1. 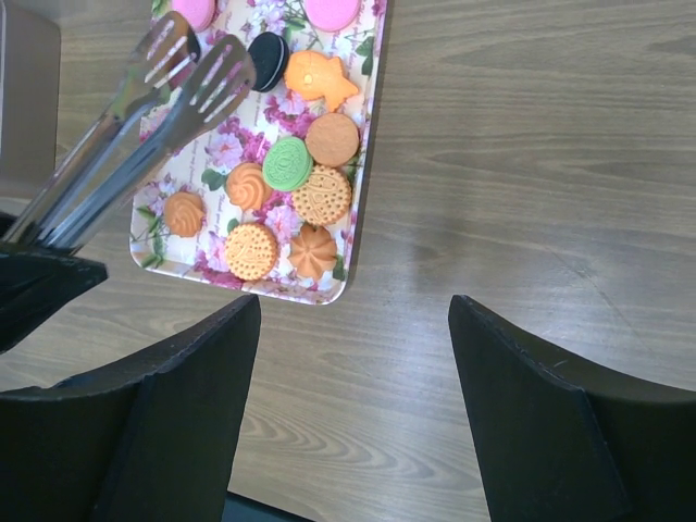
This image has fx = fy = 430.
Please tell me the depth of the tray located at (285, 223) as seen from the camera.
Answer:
13.9 inches
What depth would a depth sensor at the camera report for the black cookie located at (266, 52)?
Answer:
13.0 inches
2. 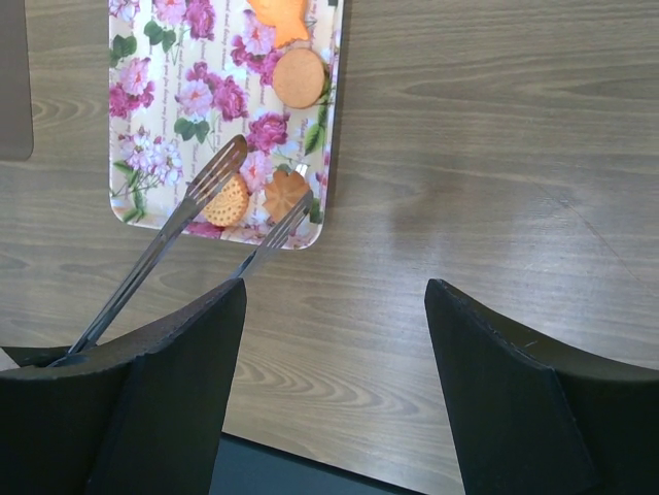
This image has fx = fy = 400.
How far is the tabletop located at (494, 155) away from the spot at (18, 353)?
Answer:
12.2 inches
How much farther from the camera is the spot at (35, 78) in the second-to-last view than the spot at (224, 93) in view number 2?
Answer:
3.0 inches
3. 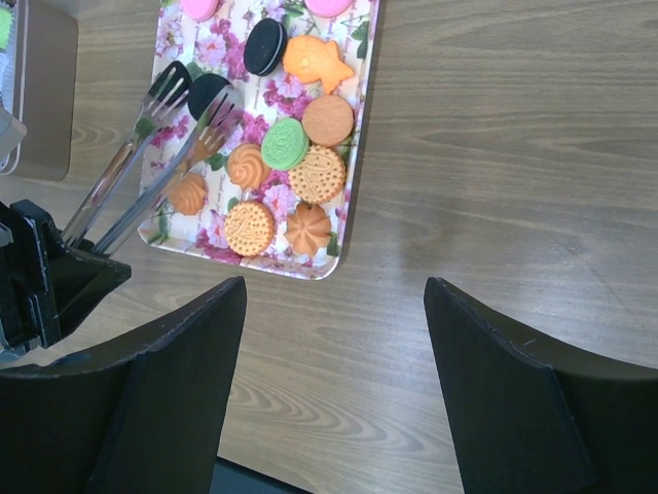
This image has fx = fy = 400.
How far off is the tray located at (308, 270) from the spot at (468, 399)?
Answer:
9.6 inches
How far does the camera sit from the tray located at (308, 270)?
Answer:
13.4 inches
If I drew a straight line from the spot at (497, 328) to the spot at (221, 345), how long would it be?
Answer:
3.1 inches
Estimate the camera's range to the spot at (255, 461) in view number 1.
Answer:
14.9 inches
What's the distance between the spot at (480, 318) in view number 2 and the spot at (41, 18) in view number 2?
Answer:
19.6 inches
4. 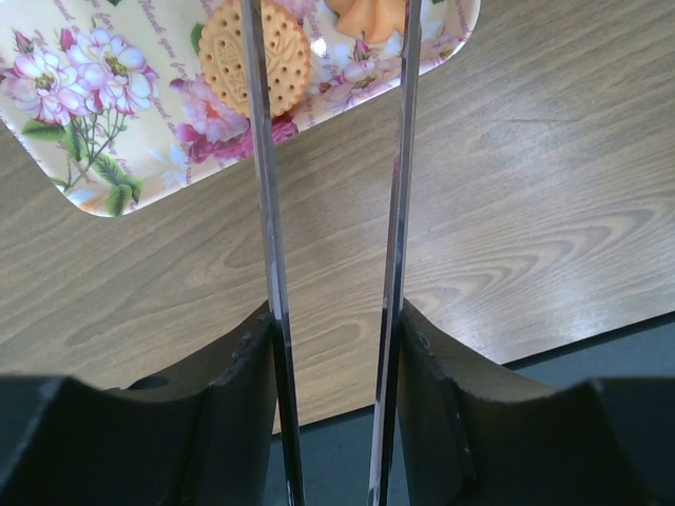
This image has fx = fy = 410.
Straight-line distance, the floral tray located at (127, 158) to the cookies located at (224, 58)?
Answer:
3.1 inches
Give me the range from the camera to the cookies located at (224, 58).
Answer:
6.8 inches
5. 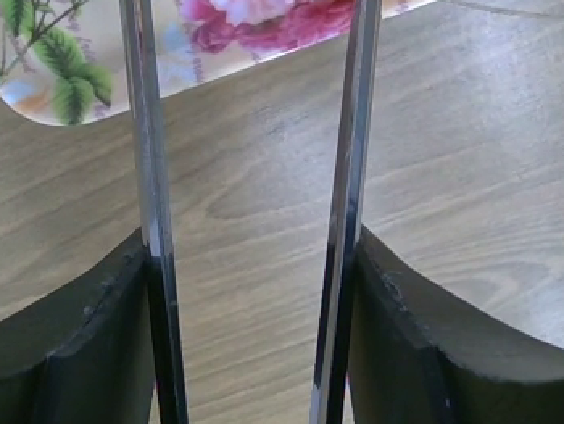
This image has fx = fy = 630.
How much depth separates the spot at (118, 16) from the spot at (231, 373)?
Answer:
2.9 inches
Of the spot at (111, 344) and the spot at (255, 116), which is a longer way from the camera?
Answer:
the spot at (255, 116)
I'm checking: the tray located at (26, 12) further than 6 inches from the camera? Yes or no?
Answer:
yes
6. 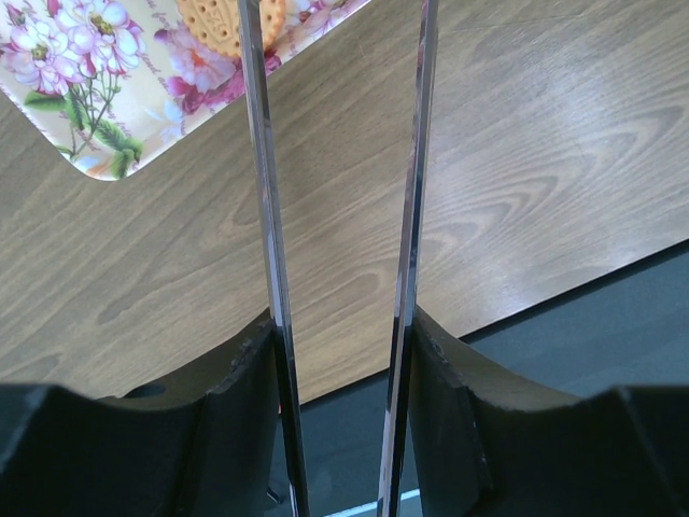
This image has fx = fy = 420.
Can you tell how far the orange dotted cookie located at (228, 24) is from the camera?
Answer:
7.2 inches
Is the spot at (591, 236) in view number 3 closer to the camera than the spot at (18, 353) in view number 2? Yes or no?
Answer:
no
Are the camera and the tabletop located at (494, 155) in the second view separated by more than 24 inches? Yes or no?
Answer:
no
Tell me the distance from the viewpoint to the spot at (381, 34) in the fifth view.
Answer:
8.3 inches
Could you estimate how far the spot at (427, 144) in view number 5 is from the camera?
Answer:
9.1 inches
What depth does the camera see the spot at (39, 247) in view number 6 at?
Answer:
10.4 inches
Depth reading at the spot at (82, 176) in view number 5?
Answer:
9.0 inches
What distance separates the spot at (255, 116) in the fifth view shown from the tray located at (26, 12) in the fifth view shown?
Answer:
3.3 inches
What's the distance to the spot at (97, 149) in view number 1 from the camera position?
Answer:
9.6 inches
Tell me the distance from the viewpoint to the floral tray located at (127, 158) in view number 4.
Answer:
8.2 inches
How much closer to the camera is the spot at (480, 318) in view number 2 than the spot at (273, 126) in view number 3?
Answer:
9.2 inches
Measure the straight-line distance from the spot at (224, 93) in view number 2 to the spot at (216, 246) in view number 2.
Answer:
5.1 inches
